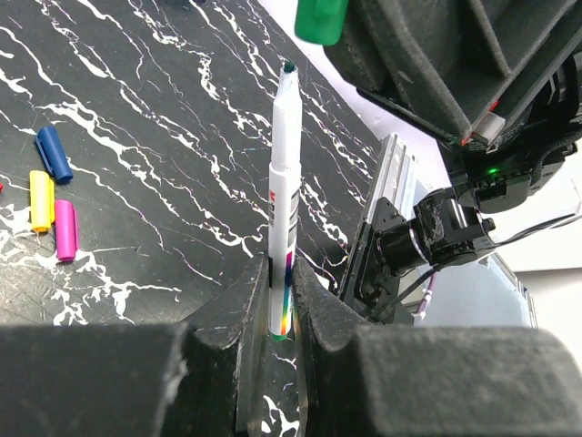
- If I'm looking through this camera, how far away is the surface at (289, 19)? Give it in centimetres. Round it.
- It's 59 centimeters away.
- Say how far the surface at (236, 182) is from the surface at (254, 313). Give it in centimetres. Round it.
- Close to 30 centimeters.
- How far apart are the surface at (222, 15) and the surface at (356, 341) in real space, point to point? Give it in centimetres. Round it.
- 54 centimeters
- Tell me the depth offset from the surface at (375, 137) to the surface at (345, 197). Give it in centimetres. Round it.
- Close to -14 centimeters.
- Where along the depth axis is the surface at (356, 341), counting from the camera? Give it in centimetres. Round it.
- That's 4 centimeters.
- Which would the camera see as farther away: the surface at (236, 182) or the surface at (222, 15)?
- The surface at (222, 15), I'd say.
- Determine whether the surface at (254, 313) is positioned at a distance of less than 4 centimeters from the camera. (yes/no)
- No.
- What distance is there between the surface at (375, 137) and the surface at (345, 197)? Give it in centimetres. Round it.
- Somewhere around 19 centimeters.
